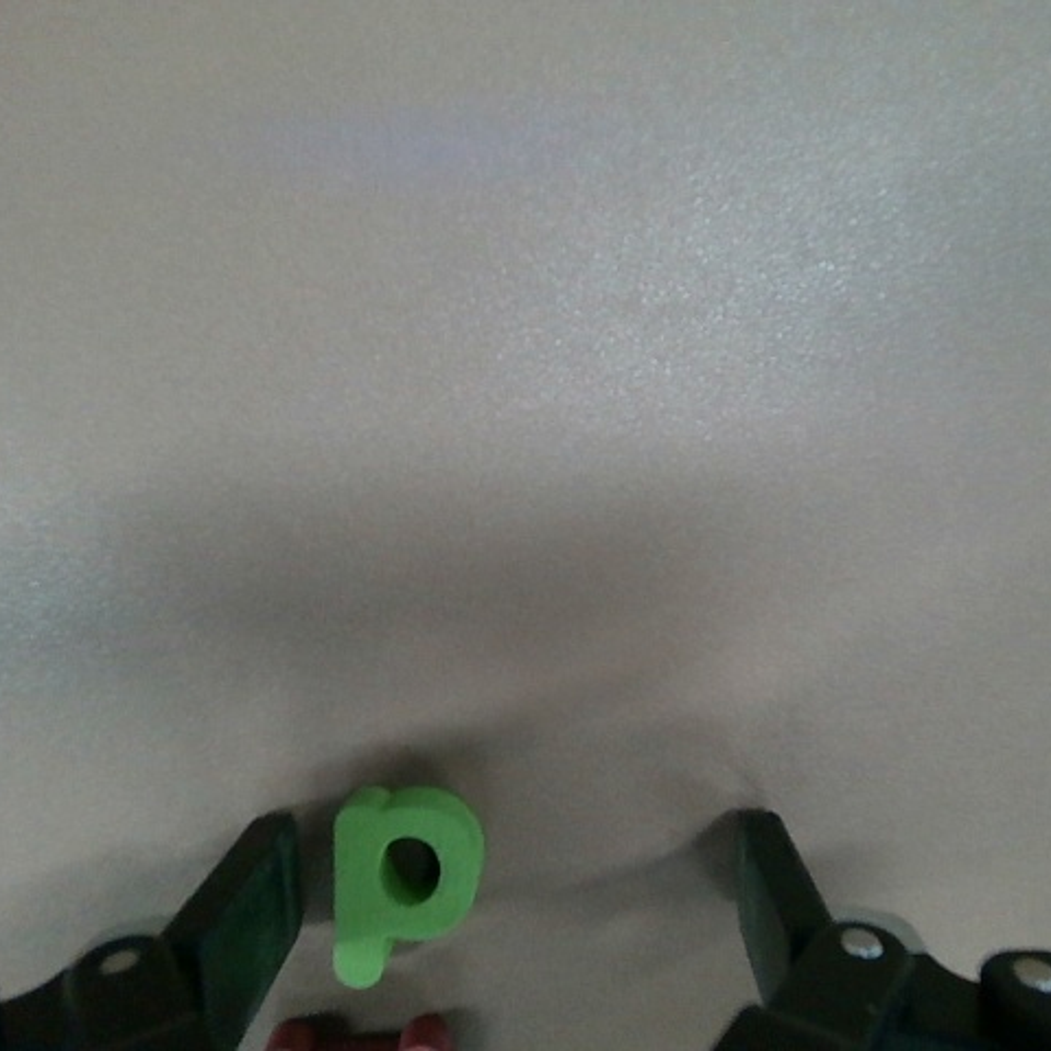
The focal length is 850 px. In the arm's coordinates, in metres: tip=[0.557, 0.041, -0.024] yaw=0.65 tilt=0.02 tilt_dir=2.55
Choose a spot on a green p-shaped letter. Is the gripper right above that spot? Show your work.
Green p-shaped letter: at (384, 907)
Going straight down, the gripper lands at: (520, 837)
Offset right in the image ≈ -0.021 m
Offset up in the image ≈ -0.001 m
Image right, in the arm's axes = (cos(yaw), sin(yaw)) = (cos(0.65), sin(0.65)) = (0.796, 0.605)
Image up, in the arm's axes = (-sin(yaw), cos(yaw)) = (-0.605, 0.796)
Move = offset right · image right + offset up · image up = -0.021 · (0.796, 0.605) + (-0.001) · (-0.605, 0.796) = (-0.016, -0.014) m
New position = tip + move = (0.557, 0.041) + (-0.016, -0.014) = (0.541, 0.027) m
Length of the move = √((-0.016)² + (-0.014)²) = 0.021 m
Lined up (within 0.02 m)? 0.021 ≥ 0.02, so no
